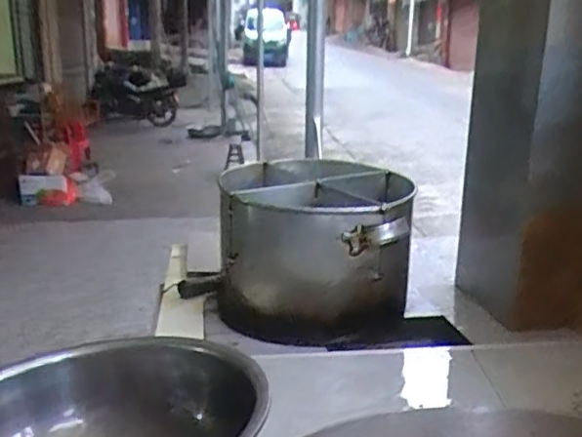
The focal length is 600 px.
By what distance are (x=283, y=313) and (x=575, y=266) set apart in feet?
1.830

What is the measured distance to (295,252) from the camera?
3.539 feet

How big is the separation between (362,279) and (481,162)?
472 mm

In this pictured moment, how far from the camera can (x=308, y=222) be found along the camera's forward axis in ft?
3.424

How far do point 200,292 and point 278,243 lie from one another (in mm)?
291

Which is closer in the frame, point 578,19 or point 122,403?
point 122,403

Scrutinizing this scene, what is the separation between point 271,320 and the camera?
1.145m

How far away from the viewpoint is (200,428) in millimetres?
696

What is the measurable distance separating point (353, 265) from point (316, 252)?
70 millimetres

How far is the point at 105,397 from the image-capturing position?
0.739 meters

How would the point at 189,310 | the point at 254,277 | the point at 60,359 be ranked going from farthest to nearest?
the point at 189,310 → the point at 254,277 → the point at 60,359

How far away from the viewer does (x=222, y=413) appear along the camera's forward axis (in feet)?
2.274

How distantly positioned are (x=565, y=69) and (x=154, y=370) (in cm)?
87.1

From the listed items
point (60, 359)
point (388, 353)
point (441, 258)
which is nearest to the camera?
point (60, 359)

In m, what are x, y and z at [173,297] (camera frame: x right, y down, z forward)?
(-0.250, 0.167, 1.287)

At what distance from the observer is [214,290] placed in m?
1.270

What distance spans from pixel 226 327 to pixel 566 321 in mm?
659

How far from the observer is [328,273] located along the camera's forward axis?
1.090 m

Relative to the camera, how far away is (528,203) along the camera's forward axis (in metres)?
1.176

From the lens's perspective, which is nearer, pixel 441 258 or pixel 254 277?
pixel 254 277

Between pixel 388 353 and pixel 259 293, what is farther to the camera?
pixel 259 293

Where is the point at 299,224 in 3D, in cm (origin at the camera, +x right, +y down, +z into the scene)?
(1.4, 1.1, 104.6)

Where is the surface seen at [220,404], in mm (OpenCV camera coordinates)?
(-82, 214, 697)
